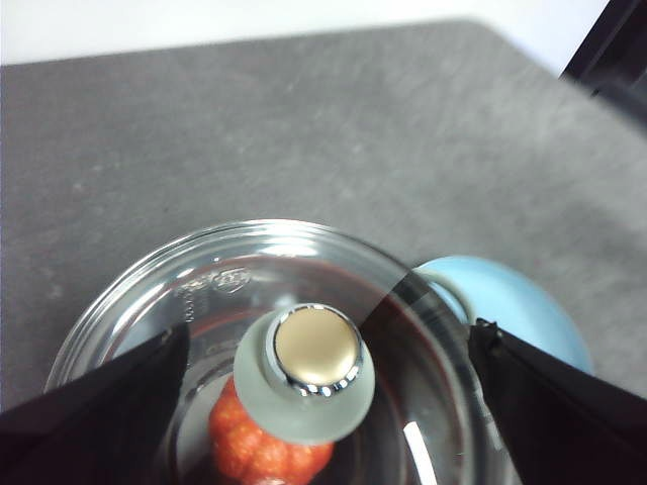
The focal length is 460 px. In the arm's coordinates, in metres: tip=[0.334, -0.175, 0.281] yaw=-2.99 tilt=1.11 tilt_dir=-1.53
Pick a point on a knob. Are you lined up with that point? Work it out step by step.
Knob: at (305, 373)
Where the gripper would land, going straight down: (276, 475)
Gap right in the picture ≈ 0.004 m
Gap up in the picture ≈ 0.025 m
Picture right, in the arm's axes = (cos(yaw), sin(yaw)) = (cos(-2.99), sin(-2.99)) = (-0.989, -0.151)
Picture up, in the arm's axes = (-sin(yaw), cos(yaw)) = (0.151, -0.989)
Move = gap right · picture right + gap up · picture up = 0.004 · (-0.989, -0.151) + 0.025 · (0.151, -0.989) = (0.000, -0.025) m
New position = tip + move = (0.334, -0.175) + (0.000, -0.025) = (0.334, -0.200) m
Length of the move = √(0.000² + (-0.025)²) = 0.025 m
Lined up (within 0.02 m)? 0.025 ≥ 0.02, so no
